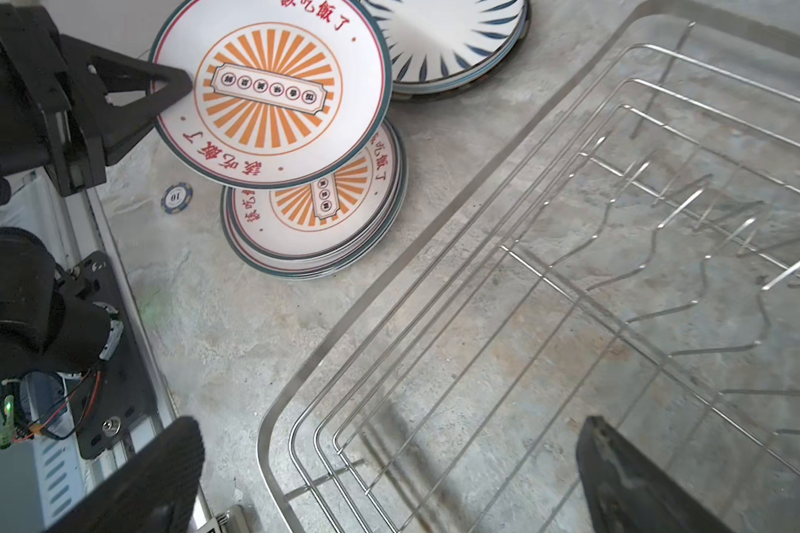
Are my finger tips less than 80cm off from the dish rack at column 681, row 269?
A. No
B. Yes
B. Yes
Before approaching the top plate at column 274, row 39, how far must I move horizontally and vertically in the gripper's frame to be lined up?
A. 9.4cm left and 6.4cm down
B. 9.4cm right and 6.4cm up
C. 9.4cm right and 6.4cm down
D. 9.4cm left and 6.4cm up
D. 9.4cm left and 6.4cm up
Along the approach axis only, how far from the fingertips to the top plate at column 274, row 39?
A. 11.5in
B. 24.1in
A. 11.5in
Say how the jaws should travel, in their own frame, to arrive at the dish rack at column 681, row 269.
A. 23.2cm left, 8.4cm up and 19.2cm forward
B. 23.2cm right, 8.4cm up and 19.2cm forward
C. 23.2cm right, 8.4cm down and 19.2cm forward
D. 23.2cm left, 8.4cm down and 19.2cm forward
C. 23.2cm right, 8.4cm down and 19.2cm forward
